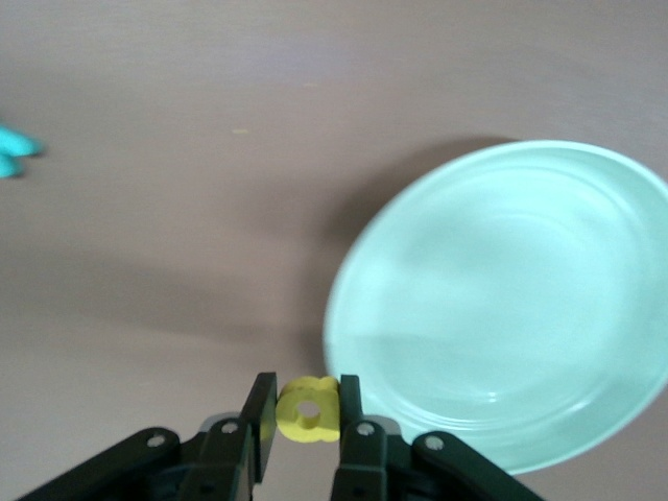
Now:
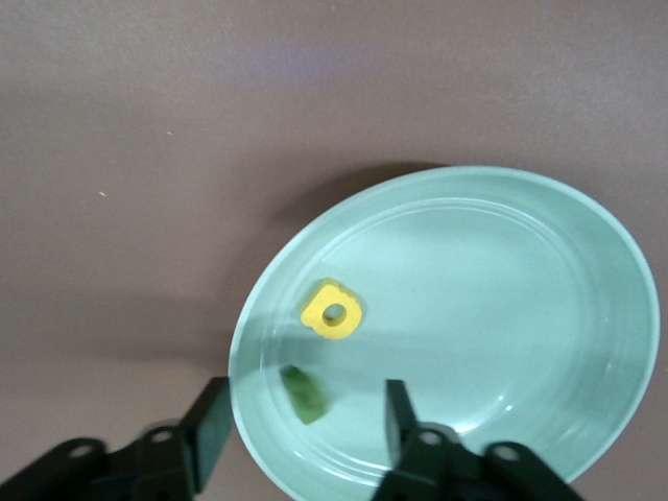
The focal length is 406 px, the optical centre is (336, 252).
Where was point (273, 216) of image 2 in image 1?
[385, 170]
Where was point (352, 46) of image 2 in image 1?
[479, 29]
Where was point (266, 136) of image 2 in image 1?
[393, 97]
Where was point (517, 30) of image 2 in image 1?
[617, 34]
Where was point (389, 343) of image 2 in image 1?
[463, 298]
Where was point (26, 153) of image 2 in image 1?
[183, 86]
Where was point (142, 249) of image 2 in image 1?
[264, 186]
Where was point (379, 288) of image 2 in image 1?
[464, 245]
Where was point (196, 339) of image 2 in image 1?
[293, 276]
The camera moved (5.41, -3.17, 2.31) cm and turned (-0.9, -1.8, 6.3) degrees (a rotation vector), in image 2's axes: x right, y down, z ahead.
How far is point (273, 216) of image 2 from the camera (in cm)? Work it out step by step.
In image 1: (385, 170)
Lens distortion: small
With the camera's turn undone = (385, 170) rotated by (0.9, 1.8, -6.3) degrees = (388, 157)
Disparity in x = 388 − 273 = 115 px
Pixels from centre = 388 − 336 = 52 px
Depth = (focal length × move right − pixels from centre × move ahead) / disparity = (406 × 5.41 − 52 × 2.31) / 115 = (2196.46 − 120.12) / 115 = 2076.34 / 115 = 18.1 cm
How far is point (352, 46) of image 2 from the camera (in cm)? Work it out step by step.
In image 1: (479, 29)
Lens distortion: small
With the camera's turn undone = (479, 29) rotated by (0.9, 1.8, -6.3) degrees = (469, 3)
Disparity in x = 469 − 352 = 117 px
Pixels from centre = 469 − 336 = 133 px
Depth = (focal length × move right − pixels from centre × move ahead) / disparity = (406 × 5.41 − 133 × 2.31) / 117 = (2196.46 − 307.23) / 117 = 1889.23 / 117 = 16.1 cm
